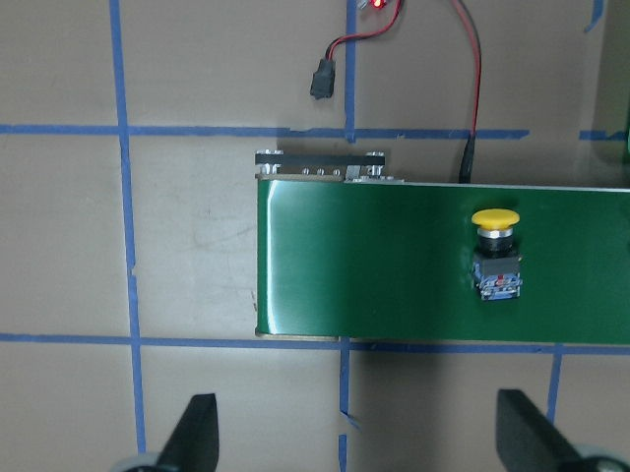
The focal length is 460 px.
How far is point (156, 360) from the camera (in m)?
0.528
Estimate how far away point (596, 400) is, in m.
0.522
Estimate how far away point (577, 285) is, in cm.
42.8
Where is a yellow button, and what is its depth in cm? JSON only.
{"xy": [495, 218], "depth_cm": 40.9}
